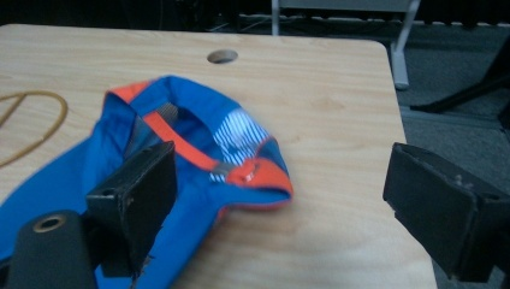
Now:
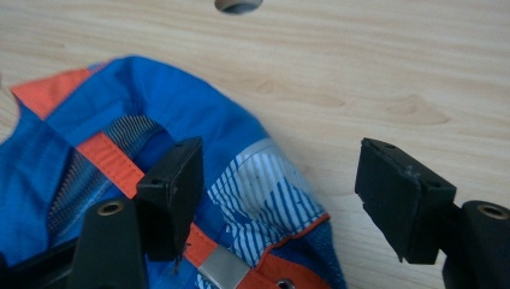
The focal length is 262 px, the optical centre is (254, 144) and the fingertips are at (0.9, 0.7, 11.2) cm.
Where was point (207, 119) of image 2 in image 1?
[211, 102]
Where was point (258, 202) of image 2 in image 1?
[240, 133]
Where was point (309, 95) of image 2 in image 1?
[268, 101]
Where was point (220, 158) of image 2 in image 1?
[219, 118]
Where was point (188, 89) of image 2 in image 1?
[200, 90]
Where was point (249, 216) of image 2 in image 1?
[235, 144]
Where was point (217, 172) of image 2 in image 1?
[217, 125]
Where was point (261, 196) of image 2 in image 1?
[242, 131]
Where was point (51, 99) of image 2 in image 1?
[132, 94]
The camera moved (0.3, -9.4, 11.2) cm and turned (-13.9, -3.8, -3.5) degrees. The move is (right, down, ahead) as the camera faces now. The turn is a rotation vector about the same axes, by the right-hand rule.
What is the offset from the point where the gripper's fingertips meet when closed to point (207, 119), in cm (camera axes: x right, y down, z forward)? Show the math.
Same point in image 1: (211, 102)
Lens distortion: small
Without the rotation = (211, 102) rotated by (13.9, 3.8, 3.5) degrees = (231, 31)
Shift in y = 31 - 119 = -88 px
Pixels from centre = 31 - 144 = -113 px
Depth = (focal length × move down - pixels from centre × move ahead) / shift = (262 × (-9.4) - (-113) × 11.2) / (-88) = (-2462.8 - (-1265.6)) / (-88) = -1197.2 / (-88) = 13.6 cm
Right of the camera = (x - centre x) × depth / focal length = (207 - 254) × 13.6 / 262 = -2.4 cm
Down from the camera = (y - centre y) × depth / focal length = (119 - 144) × 13.6 / 262 = -1.3 cm
From the fingertips = (right, down, depth) - fingertips = (-2.4, -1.3, 13.6) - (0.9, 0.7, 11.2) = (-3.3, -2.0, 2.4) cm
Would closing now pinch that exact spot? no
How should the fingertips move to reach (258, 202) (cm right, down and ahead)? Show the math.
Same point in image 1: (240, 133)
Lens distortion: small
Without the rotation = (240, 133) rotated by (13.9, 3.8, 3.5) degrees = (260, 67)
Shift in y = 67 - 202 = -135 px
Pixels from centre = 67 - 144 = -77 px
Depth = (focal length × move down - pixels from centre × move ahead) / shift = (262 × (-9.4) - (-77) × 11.2) / (-135) = (-2462.8 - (-862.4)) / (-135) = -1600.4 / (-135) = 11.9 cm
Right of the camera = (x - centre x) × depth / focal length = (258 - 254) × 11.9 / 262 = 0.2 cm
Down from the camera = (y - centre y) × depth / focal length = (202 - 144) × 11.9 / 262 = 2.6 cm
From the fingertips = (right, down, depth) - fingertips = (0.2, 2.6, 11.9) - (0.9, 0.7, 11.2) = (-0.7, 1.9, 0.7) cm
Would closing now pinch that exact spot? no
